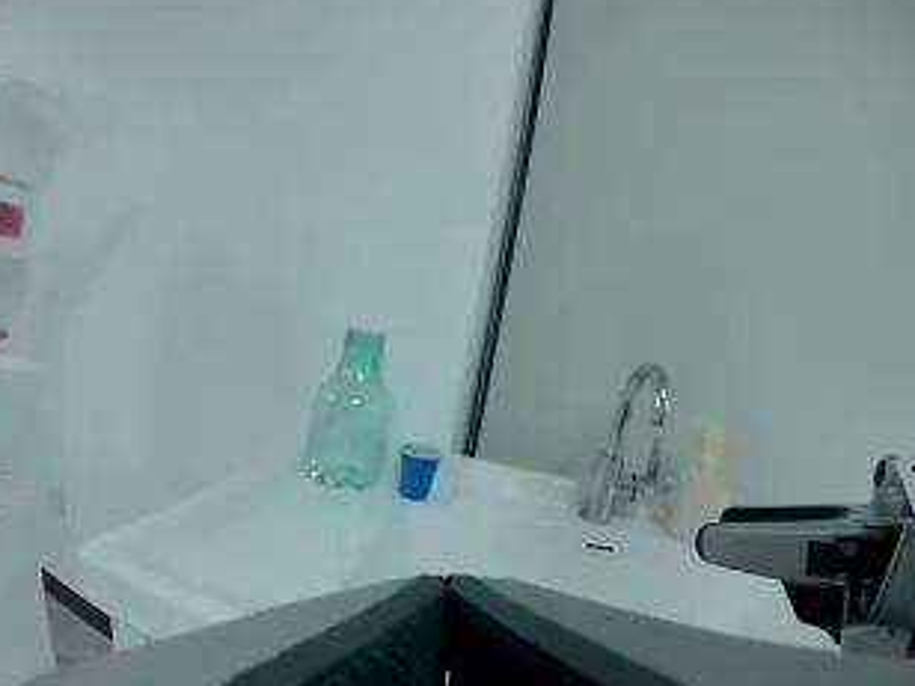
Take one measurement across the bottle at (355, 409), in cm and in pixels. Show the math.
Real size ≈ 12.2 cm
Edge pixels: (315, 403), (394, 416)
Apparent size = √((394 - 315)² + (416 - 403)²) = 80 px
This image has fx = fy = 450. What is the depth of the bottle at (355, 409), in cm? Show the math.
Distance = focal length · real size / apparent size = 450 · 12.2 / 80 = 68.6 cm
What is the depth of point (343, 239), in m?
0.824
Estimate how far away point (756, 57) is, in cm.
78.0
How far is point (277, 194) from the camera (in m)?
0.858
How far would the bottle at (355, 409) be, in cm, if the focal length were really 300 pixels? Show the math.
Distance = focal length · real size / apparent size = 300 · 12.2 / 80 = 45.8 cm
